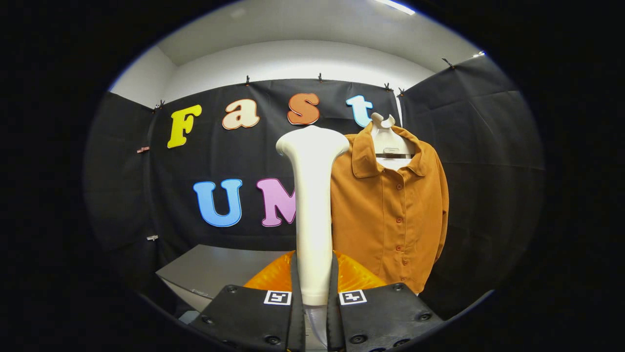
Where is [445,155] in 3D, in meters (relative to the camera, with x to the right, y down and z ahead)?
(0.754, -0.183, 0.693)

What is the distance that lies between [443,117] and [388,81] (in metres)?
0.738

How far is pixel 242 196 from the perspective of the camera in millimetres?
824

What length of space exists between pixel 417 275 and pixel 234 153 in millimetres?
1064

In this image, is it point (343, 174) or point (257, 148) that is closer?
point (343, 174)

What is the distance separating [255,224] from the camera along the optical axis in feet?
2.750

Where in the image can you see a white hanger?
(386, 134)

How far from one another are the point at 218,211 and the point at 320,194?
884mm

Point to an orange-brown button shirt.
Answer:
(390,210)

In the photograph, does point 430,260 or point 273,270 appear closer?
point 273,270

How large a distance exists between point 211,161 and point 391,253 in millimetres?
983

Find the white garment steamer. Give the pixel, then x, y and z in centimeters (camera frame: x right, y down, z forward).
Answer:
(312, 205), at (-0.2, 2.1, 12.7)

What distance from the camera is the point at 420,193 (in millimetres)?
379

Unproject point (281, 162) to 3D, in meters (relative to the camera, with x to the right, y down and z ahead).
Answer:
(-0.189, -0.132, 0.875)

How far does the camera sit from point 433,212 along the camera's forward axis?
0.376m

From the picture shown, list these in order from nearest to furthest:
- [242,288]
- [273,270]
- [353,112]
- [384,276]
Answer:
1. [242,288]
2. [273,270]
3. [384,276]
4. [353,112]

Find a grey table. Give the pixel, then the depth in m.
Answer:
(215, 269), 0.353 m

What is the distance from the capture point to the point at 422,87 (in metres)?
0.751

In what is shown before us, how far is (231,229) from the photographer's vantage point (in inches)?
31.65

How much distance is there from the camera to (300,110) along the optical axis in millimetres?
896

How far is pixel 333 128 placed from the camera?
943 millimetres
